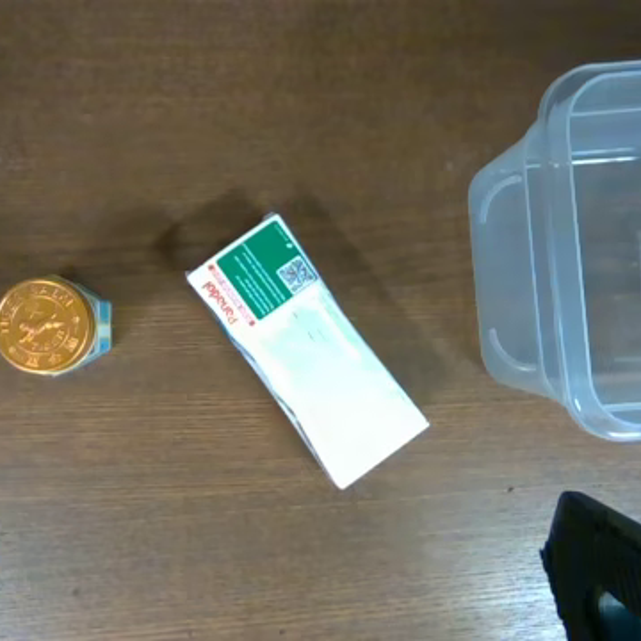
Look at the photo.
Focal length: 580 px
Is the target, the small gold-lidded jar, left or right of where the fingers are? Left
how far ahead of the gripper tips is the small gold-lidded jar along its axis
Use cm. 13.7 cm
